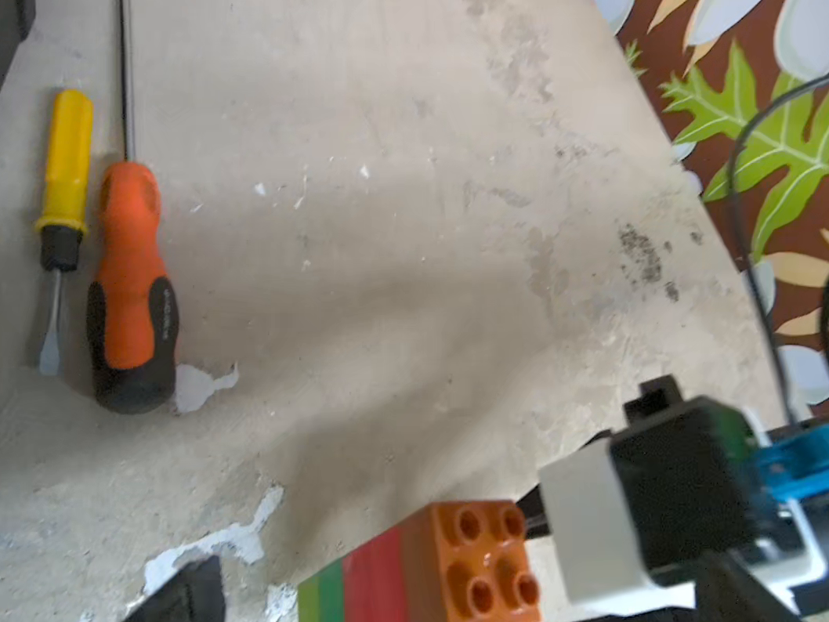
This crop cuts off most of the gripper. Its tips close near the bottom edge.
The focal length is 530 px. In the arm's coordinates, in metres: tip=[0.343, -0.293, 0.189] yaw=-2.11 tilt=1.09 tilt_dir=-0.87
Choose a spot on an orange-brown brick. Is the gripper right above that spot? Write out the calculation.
Orange-brown brick: pixel (468, 583)
Spot straight below the gripper: (246, 606)
Offset right in the image ≈ 0.025 m
Offset up in the image ≈ 0.003 m
Image right, in the arm's axes = (cos(yaw), sin(yaw)) = (cos(-2.11), sin(-2.11)) = (-0.513, -0.858)
Image up, in the arm's axes = (-sin(yaw), cos(yaw)) = (0.858, -0.513)
Move = offset right × image right + offset up × image up = 0.025 × (-0.513, -0.858) + 0.003 × (0.858, -0.513) = (-0.010, -0.023) m
Goal = tip + move = (0.343, -0.293) + (-0.010, -0.023) = (0.333, -0.316) m
Length of the move = √((-0.010)² + (-0.023)²) = 0.025 m
Lined up (within 0.02 m)? 0.025 ≥ 0.02, so no
